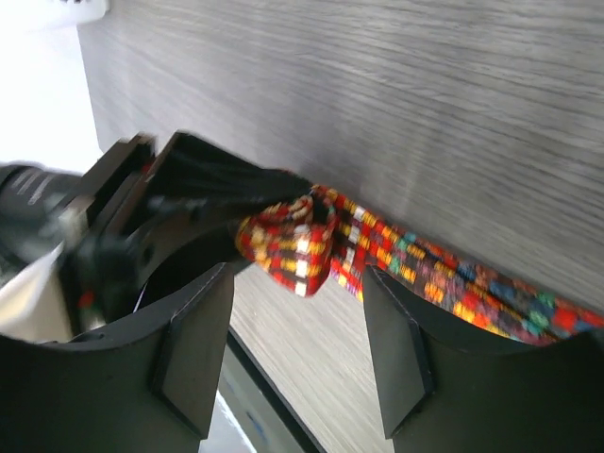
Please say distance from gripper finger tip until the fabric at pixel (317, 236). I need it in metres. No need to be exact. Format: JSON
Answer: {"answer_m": 0.03}
